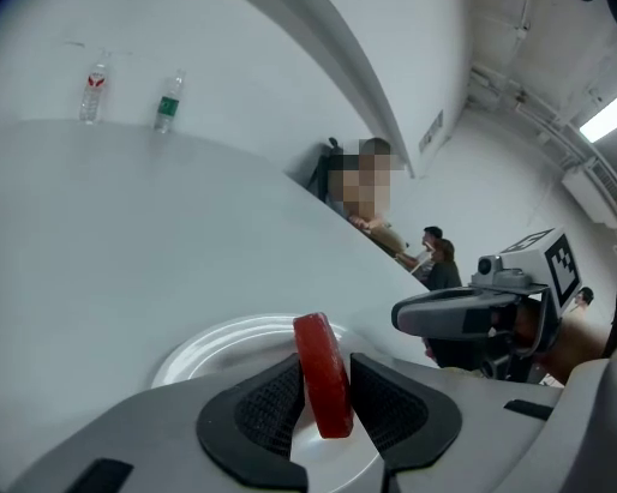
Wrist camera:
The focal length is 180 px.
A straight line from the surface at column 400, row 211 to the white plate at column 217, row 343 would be 301.2 cm long.
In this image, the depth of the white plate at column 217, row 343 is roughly 9.9 cm.
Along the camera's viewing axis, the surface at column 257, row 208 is 33.1 cm out.
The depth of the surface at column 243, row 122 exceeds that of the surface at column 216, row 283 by 57.3 cm.
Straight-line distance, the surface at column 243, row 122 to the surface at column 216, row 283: 84.5 cm.
